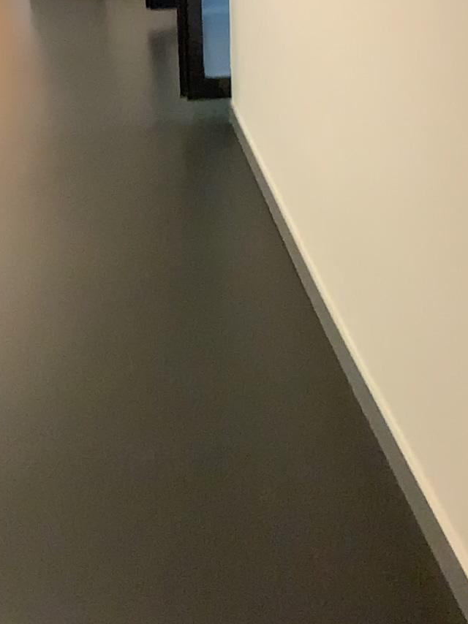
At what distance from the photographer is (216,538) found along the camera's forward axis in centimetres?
210

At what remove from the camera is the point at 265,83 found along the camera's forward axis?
11.3ft

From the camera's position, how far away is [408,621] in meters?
1.89

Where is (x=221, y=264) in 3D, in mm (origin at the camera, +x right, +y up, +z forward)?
(-34, 130, 3192)

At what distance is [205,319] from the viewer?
2899 mm

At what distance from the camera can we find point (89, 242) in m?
3.35

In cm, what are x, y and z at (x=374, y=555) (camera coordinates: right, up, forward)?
(24, -42, 204)

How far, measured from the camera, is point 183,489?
224cm

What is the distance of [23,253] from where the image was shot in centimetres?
328

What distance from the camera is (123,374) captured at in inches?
105

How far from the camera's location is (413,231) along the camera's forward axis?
205cm
